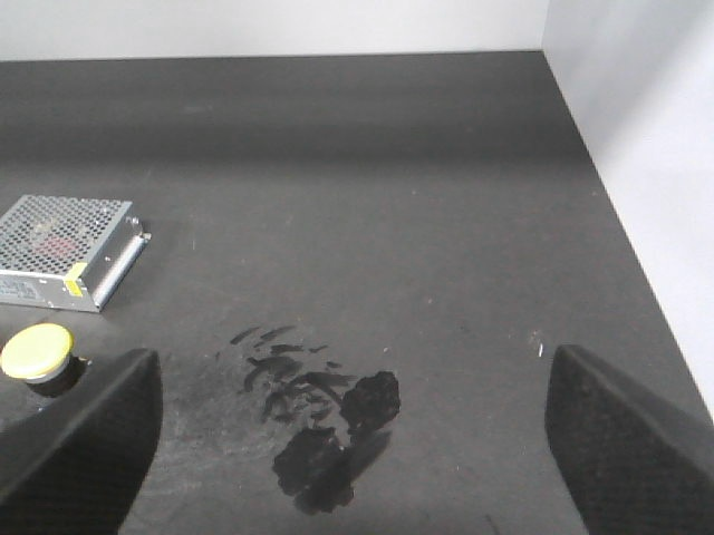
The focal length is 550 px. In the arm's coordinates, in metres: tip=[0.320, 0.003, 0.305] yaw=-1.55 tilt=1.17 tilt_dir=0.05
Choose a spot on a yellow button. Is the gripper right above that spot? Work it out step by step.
Yellow button: at (36, 351)
Spot straight below the gripper: below the image
Gap right in the image ≈ -0.197 m
Gap up in the image ≈ 0.128 m
Image right, in the arm's axes = (cos(yaw), sin(yaw)) = (cos(-1.55), sin(-1.55)) = (0.021, -1.000)
Image up, in the arm's axes = (-sin(yaw), cos(yaw)) = (1.000, 0.021)
Move = gap right · image right + gap up · image up = -0.197 · (0.021, -1.000) + 0.128 · (1.000, 0.021) = (0.124, 0.200) m
New position = tip + move = (0.320, 0.003) + (0.124, 0.200) = (0.444, 0.203) m
Distance to move = √(0.124² + 0.200²) = 0.235 m
Lined up (within 0.02 m)? 0.235 ≥ 0.02, so no
